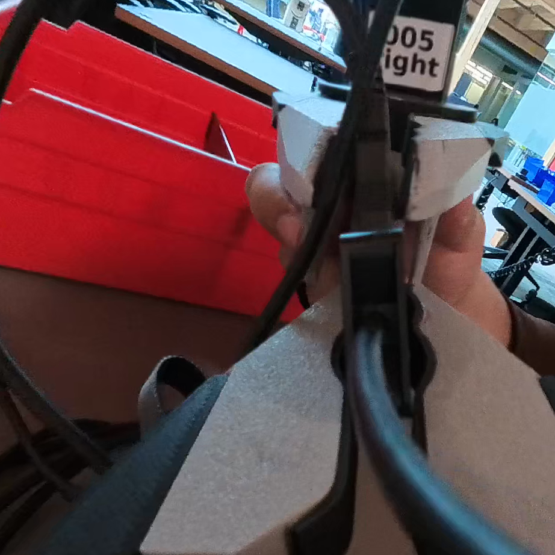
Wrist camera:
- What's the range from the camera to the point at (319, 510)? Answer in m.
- 0.067 m
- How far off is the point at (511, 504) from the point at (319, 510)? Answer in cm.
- 2.8 cm
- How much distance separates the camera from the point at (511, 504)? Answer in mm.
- 61 mm
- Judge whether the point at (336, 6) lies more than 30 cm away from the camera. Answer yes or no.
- No
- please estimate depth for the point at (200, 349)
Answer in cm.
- 30.6 cm
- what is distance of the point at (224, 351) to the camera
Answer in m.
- 0.313 m
